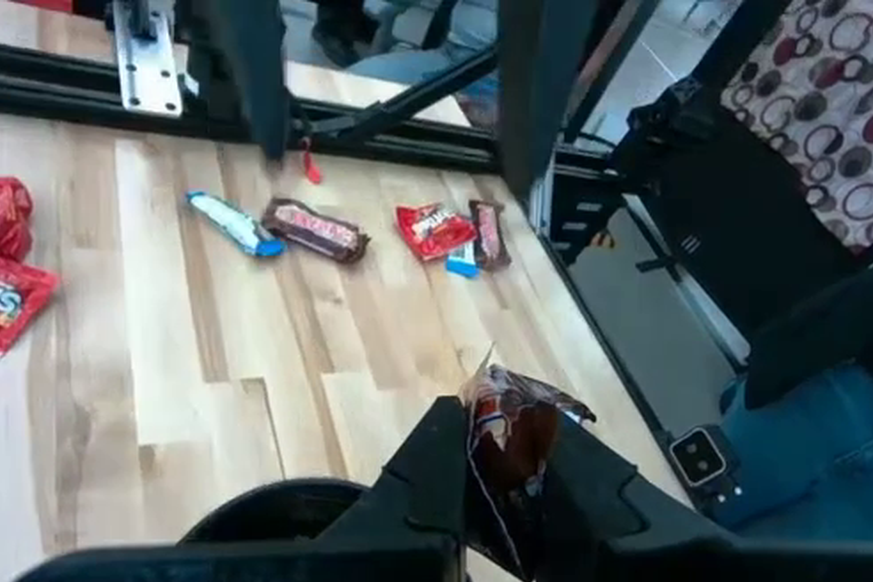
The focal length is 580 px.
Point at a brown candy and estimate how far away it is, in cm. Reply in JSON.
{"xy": [297, 222], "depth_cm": 52.3}
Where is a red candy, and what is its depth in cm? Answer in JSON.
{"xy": [433, 229], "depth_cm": 60.7}
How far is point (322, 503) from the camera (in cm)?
28.3
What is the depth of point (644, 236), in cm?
270.8
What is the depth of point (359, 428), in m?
0.438
